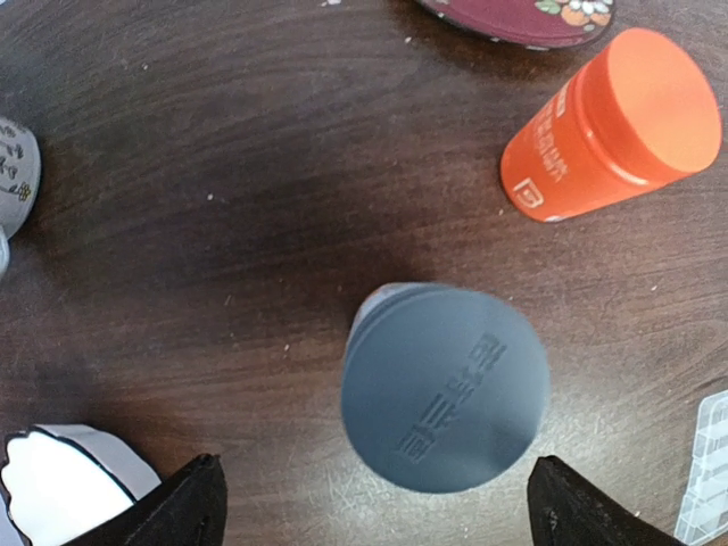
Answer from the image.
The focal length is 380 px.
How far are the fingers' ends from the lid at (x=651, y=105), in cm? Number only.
13.5
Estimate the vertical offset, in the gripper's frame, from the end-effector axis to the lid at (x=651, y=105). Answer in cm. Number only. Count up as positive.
10.1
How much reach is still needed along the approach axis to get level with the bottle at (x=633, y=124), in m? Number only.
0.035
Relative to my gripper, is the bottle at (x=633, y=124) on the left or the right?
right
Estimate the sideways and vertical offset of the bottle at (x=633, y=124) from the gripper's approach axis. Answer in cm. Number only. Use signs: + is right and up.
7.3, 9.3
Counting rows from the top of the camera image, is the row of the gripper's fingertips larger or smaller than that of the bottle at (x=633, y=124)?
larger
